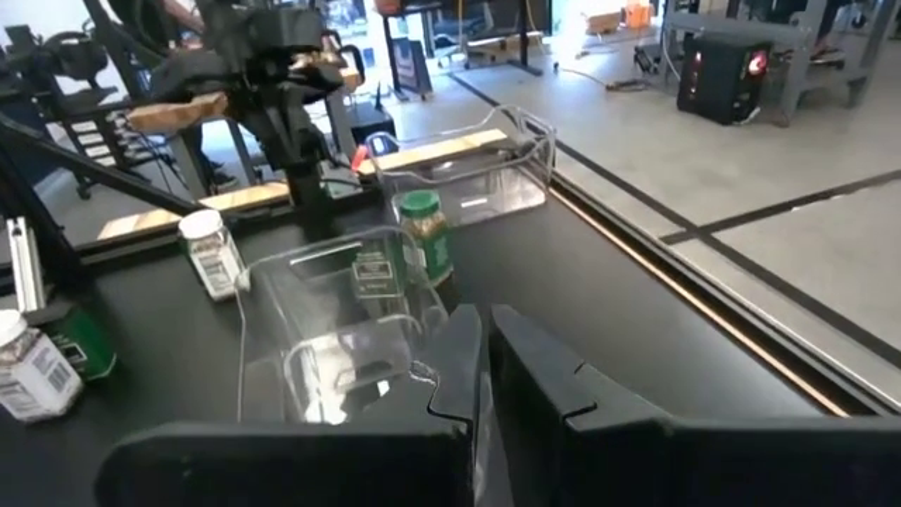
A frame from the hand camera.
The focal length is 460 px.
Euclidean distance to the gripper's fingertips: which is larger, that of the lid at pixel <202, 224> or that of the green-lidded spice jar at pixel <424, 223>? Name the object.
The lid
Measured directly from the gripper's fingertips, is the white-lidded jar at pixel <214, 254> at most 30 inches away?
Yep
